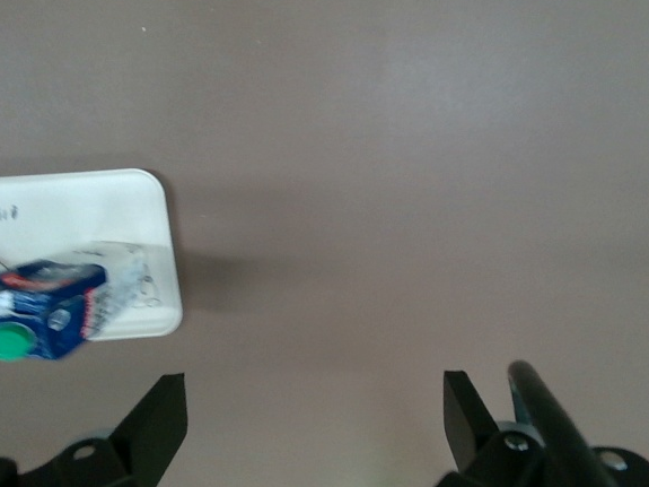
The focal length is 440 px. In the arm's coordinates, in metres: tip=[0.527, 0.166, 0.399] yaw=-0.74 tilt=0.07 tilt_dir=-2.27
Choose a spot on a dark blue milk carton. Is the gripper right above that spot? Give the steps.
Dark blue milk carton: at (41, 307)
Going straight down, the gripper lands at: (330, 207)
Error right in the picture ≈ -0.234 m
Error up in the picture ≈ -0.043 m
Picture right, in the arm's axes = (cos(yaw), sin(yaw)) = (cos(-0.74), sin(-0.74)) = (0.738, -0.674)
Picture up, in the arm's axes = (-sin(yaw), cos(yaw)) = (0.674, 0.738)
Move = error right × picture right + error up × picture up = -0.234 × (0.738, -0.674) + (-0.043) × (0.674, 0.738) = (-0.202, 0.126) m
New position = tip + move = (0.527, 0.166) + (-0.202, 0.126) = (0.325, 0.292) m
Length of the move = √((-0.202)² + 0.126²) = 0.238 m
Lined up (within 0.02 m)? 0.238 ≥ 0.02, so no
